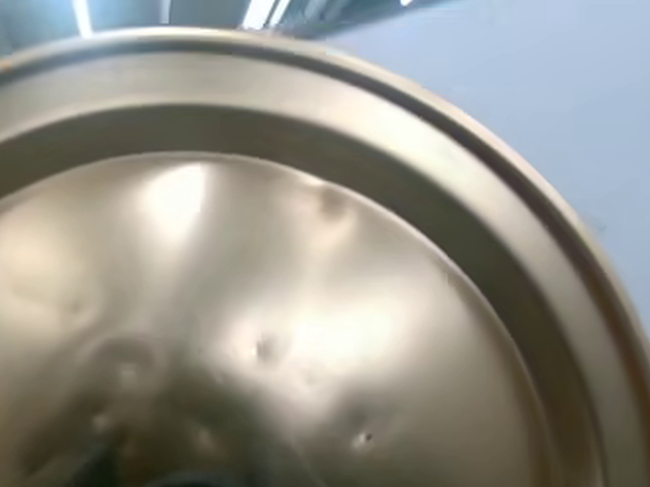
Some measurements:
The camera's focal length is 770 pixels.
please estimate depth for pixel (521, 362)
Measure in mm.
~149 millimeters
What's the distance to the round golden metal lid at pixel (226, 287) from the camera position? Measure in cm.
~14.3 centimeters
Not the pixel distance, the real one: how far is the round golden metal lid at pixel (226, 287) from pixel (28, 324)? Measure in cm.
~3.8 centimeters
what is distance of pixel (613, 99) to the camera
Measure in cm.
~52.1 centimeters
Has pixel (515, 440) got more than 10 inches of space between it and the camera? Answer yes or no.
No
